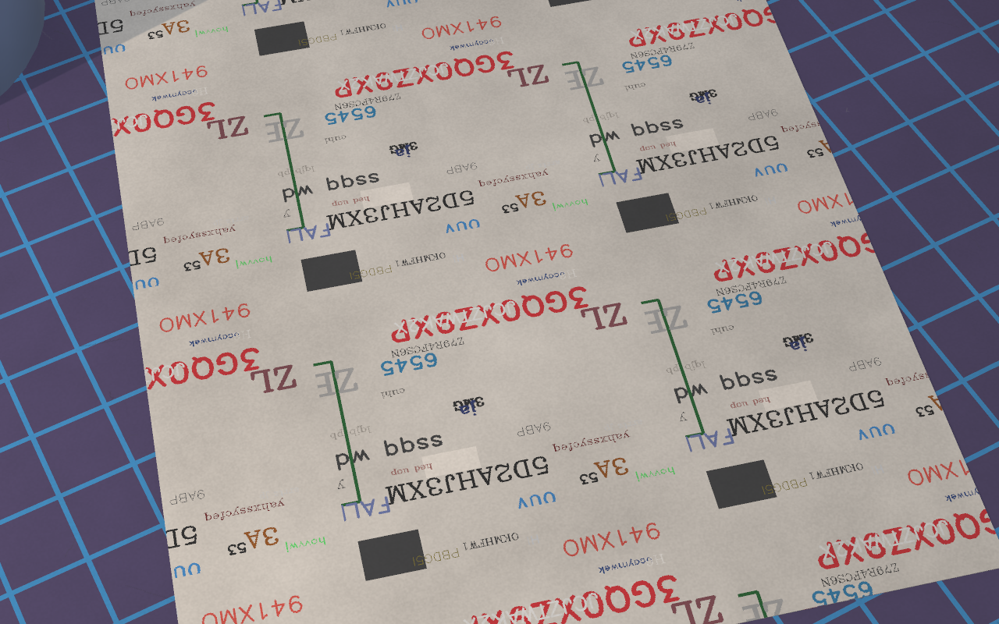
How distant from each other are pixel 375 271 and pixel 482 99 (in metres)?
0.072

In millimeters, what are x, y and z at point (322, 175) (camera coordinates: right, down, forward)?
(-53, -41, 547)

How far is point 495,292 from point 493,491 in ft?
0.213

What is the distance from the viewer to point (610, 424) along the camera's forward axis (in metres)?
0.495

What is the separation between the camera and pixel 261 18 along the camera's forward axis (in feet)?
1.918

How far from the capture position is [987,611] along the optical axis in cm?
46.3

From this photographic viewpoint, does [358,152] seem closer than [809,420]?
No

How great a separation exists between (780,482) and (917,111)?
14.1 centimetres

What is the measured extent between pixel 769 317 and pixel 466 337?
8.5 cm

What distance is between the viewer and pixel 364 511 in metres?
0.481

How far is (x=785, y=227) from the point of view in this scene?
0.534m

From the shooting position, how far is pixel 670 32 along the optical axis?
1.901 ft

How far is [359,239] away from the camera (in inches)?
20.97

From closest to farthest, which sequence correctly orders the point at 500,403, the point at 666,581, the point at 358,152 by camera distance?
1. the point at 666,581
2. the point at 500,403
3. the point at 358,152

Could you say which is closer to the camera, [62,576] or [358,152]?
[62,576]

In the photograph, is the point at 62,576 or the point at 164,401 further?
the point at 164,401

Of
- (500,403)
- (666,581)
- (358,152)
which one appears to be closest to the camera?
(666,581)

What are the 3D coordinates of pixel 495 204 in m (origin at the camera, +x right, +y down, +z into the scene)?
(-0.001, -0.032, 0.540)

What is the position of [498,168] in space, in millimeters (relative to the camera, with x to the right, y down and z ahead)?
(0, -43, 548)

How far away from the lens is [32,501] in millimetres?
483

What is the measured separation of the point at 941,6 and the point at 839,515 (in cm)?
19.2

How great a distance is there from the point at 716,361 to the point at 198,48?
196 mm

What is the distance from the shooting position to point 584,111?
0.560 meters
